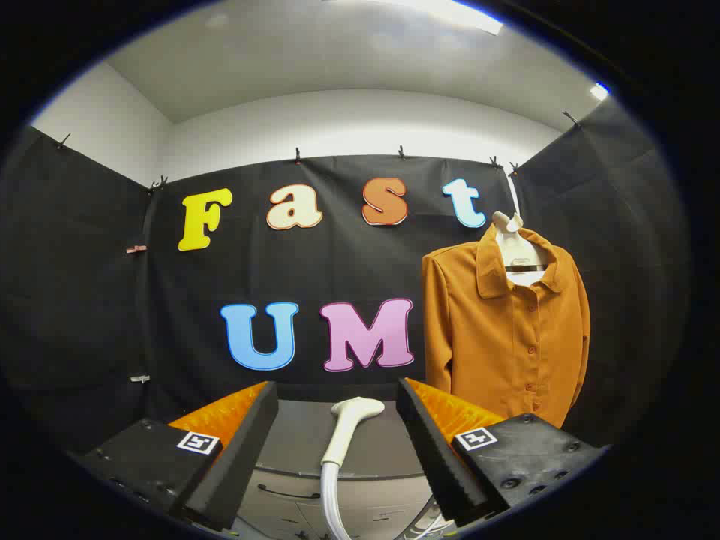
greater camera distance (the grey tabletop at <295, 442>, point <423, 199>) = point <423, 199>
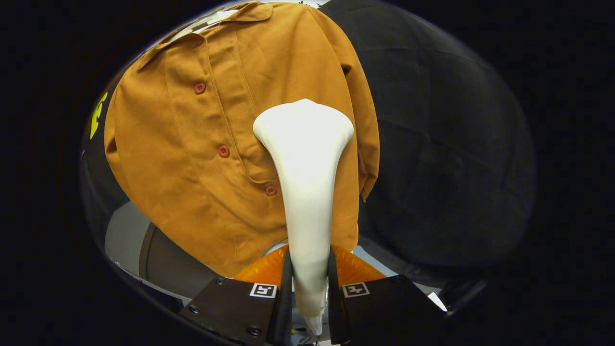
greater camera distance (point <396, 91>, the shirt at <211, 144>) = point <396, 91>
